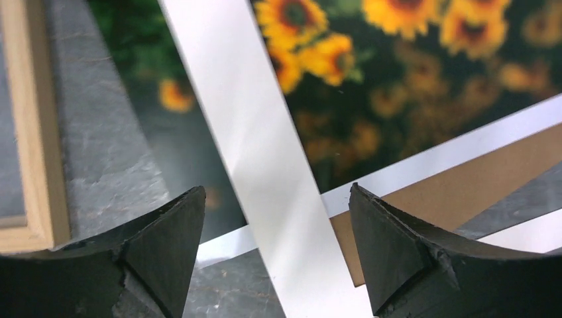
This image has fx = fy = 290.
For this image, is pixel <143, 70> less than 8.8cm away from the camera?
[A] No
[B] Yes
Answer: A
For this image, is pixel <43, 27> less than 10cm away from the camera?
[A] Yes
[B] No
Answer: B
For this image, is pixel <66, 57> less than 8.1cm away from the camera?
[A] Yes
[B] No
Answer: B
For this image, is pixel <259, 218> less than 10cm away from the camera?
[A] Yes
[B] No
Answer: B
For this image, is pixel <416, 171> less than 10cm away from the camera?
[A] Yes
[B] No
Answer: B
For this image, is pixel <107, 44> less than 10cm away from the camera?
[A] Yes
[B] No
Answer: B
